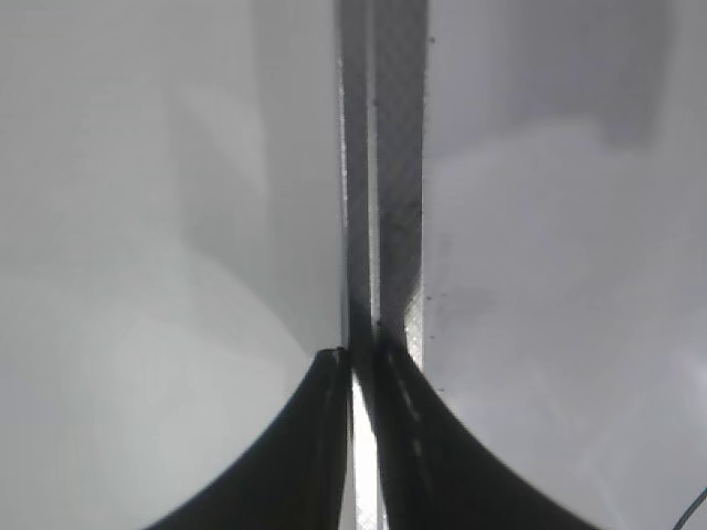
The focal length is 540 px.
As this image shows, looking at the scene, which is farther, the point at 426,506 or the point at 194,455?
the point at 194,455

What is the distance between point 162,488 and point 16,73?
98mm

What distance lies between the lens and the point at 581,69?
0.333 ft

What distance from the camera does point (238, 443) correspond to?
0.13m

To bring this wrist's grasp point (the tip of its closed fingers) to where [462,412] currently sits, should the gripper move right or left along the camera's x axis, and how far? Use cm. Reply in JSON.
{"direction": "right", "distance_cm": 2.3}

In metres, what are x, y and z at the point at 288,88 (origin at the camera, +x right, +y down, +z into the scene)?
(-0.012, -0.030, 0.102)

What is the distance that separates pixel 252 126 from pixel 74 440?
0.279 ft

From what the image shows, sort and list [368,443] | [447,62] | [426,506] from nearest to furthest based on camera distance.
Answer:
1. [426,506]
2. [447,62]
3. [368,443]

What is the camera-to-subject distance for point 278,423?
8.7 centimetres

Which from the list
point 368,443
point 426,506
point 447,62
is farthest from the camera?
point 368,443

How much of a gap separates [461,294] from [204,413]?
65 mm

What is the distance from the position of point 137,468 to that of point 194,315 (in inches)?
1.74

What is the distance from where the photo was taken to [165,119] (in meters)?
0.10

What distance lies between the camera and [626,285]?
0.388ft

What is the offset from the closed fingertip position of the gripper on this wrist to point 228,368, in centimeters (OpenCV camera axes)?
(-3.1, -0.8, 0.3)

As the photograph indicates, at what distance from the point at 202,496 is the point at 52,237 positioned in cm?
6.9

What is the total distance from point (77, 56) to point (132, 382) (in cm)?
6.9

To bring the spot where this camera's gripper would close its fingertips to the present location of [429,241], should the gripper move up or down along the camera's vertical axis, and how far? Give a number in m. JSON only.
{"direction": "up", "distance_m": 0.037}

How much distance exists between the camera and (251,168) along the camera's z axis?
107 millimetres

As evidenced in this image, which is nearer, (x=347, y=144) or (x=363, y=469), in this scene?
(x=347, y=144)

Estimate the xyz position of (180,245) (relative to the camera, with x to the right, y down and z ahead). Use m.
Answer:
(-0.036, 0.000, 0.112)

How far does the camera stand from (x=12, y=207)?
10.9 centimetres

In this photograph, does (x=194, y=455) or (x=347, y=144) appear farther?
(x=194, y=455)

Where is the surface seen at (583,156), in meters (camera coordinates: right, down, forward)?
(0.045, -0.018, 0.108)

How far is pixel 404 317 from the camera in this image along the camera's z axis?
11.5 cm

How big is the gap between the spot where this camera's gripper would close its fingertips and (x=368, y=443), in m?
0.01

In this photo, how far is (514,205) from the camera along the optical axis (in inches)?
4.34
